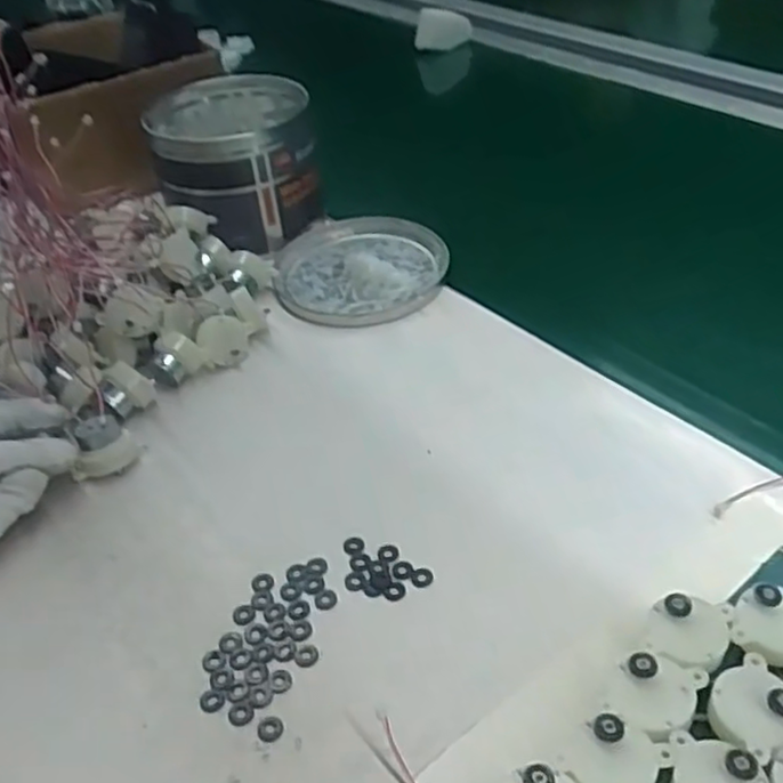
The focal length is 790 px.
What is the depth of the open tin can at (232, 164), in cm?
64.1
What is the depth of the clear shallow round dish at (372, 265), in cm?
60.6
